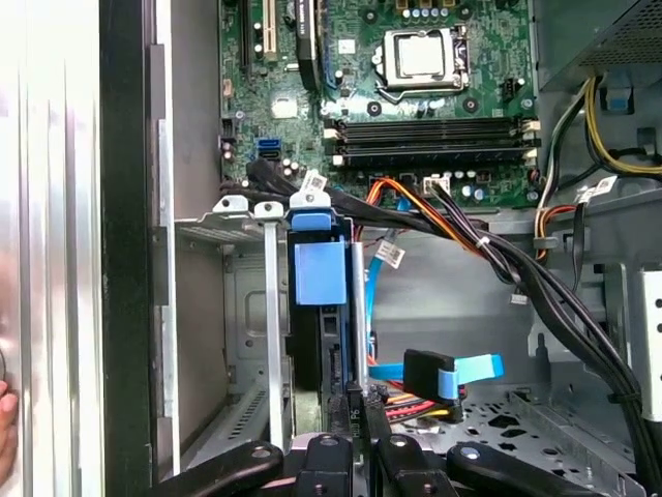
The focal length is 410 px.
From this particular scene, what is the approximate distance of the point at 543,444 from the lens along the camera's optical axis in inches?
9.31

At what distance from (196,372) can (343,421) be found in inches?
5.06

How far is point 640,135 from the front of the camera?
0.32 metres

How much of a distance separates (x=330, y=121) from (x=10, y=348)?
31.9 centimetres

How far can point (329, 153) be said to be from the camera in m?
0.30

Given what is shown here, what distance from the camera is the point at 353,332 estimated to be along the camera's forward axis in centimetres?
18.4

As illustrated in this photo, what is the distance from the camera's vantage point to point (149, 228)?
0.16 meters

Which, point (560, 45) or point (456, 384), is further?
point (560, 45)

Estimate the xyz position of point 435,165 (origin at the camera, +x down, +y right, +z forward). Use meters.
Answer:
(-0.066, 0.079, 0.308)

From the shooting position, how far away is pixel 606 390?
248mm

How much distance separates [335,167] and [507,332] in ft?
0.62

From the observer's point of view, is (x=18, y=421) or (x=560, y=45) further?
(x=18, y=421)

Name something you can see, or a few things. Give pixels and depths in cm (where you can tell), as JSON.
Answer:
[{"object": "blue flat cable", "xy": [389, 372]}, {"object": "cage rails", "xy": [248, 216], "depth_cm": 18.3}, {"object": "disk", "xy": [318, 270], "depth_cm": 17.3}]

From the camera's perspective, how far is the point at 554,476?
0.10 m

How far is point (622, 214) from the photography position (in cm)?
22.1

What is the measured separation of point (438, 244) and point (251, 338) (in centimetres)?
16.6

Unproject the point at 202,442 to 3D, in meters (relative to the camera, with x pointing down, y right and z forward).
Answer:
(0.101, -0.069, 0.216)

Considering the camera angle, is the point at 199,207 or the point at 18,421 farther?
the point at 18,421
